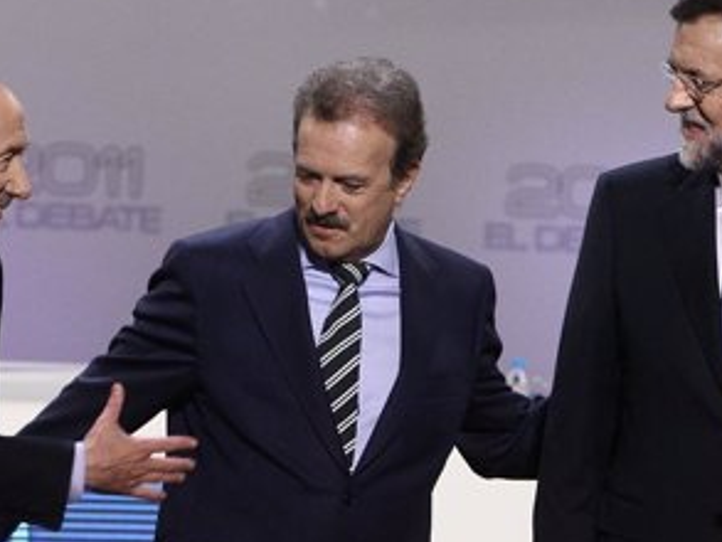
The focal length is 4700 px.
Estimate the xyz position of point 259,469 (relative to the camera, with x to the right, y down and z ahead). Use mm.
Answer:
(-123, 242, 5734)

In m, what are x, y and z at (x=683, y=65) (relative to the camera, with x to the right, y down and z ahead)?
(0.36, -0.23, 5.30)

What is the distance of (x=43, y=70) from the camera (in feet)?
48.4

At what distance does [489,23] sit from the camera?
1480 cm

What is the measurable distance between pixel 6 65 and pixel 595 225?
9.35 meters

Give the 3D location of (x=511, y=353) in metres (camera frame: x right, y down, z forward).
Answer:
(0.48, 0.26, 15.00)

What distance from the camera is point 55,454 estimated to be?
5639mm

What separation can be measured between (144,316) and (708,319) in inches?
34.7

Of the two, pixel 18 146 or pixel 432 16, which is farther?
pixel 432 16

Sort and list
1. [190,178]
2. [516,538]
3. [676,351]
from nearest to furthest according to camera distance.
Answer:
[676,351] → [516,538] → [190,178]

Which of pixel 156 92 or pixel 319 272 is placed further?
pixel 156 92

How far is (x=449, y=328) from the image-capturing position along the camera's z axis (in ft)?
19.5

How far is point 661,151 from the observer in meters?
14.6

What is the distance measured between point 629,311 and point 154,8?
949cm

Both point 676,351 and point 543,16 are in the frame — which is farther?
point 543,16

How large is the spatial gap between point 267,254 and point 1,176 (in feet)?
1.22

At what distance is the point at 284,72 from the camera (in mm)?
14797

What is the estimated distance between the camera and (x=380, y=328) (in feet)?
19.2

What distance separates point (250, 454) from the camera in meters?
5.76

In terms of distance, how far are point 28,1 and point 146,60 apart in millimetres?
414

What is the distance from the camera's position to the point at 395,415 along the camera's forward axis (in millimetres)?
5791

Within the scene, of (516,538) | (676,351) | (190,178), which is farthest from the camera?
(190,178)

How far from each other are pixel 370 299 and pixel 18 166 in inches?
18.7
